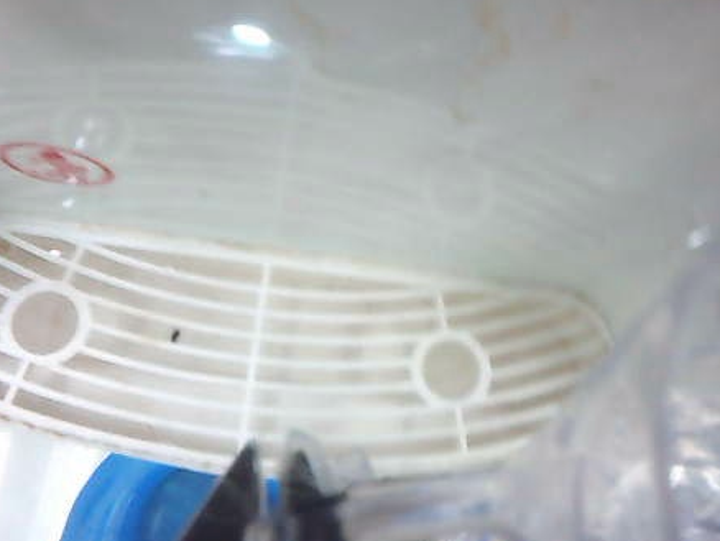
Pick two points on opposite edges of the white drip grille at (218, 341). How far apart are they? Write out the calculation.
True size: about 6.2 cm
Edge pixels: (201, 467), (231, 247)
Apparent size = sqrt((231 - 201)^2 + (467 - 247)^2) = 222 px
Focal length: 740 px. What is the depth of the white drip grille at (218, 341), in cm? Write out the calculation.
Depth = focal length * true size / apparent size = 740 * 6.2 / 222 = 20.7 cm
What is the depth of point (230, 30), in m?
0.114
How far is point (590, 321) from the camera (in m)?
0.237
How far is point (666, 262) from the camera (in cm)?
19.9
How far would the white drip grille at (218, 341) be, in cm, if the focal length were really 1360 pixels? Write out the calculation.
Depth = focal length * true size / apparent size = 1360 * 6.2 / 222 = 38.0 cm
